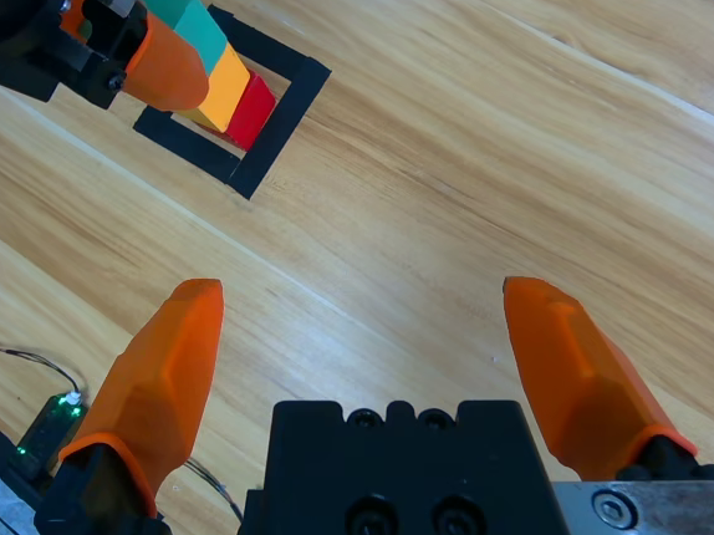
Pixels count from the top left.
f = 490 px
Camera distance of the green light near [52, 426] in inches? 12.3 inches
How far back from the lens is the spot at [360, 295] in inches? 12.3 inches
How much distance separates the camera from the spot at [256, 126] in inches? 12.6 inches
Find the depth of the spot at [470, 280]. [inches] 12.0 inches
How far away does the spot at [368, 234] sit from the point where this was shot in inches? 12.4 inches
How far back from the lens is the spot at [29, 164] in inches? 13.6 inches
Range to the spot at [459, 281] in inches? 12.0 inches
